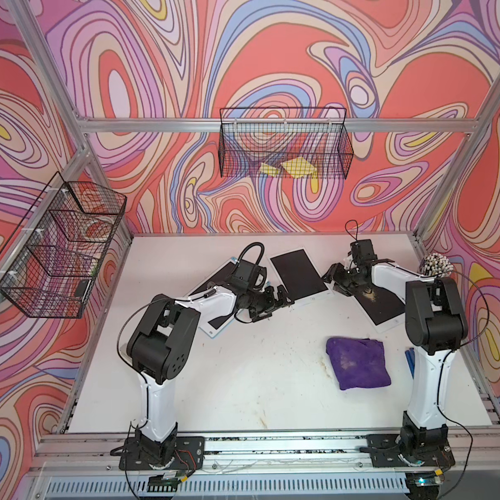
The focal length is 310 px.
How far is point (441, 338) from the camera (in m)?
0.574
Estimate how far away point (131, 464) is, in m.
0.728
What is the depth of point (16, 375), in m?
0.704
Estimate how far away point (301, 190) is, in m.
1.129
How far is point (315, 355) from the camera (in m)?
0.917
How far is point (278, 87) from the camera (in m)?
0.860
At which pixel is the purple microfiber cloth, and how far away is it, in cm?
(357, 362), 84.9 cm
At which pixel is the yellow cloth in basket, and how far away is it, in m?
(298, 167), 0.925 m
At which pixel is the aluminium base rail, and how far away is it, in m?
(331, 466), 0.742 m
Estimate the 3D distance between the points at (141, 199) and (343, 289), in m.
0.790
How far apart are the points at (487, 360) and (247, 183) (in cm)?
94.5
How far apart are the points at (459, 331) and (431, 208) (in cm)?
72.4
